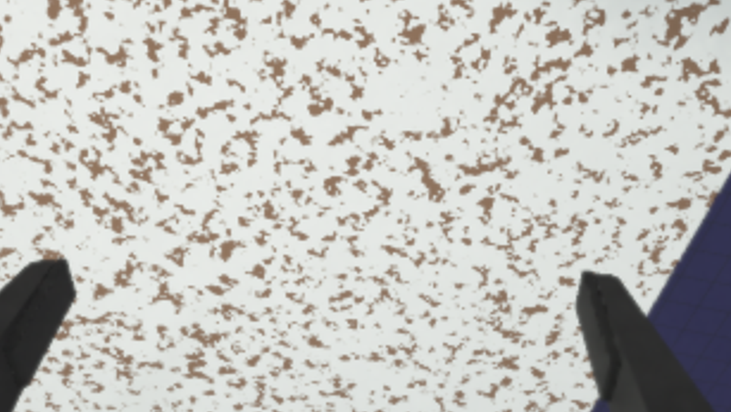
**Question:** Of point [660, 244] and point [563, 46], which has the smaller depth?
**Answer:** Point [563, 46].

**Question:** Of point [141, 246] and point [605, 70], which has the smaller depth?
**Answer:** Point [605, 70].

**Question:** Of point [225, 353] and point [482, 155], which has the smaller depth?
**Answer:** Point [482, 155].

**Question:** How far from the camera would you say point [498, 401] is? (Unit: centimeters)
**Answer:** 46.4 centimeters.

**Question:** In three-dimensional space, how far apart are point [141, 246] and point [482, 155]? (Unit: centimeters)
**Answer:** 18.6 centimeters.

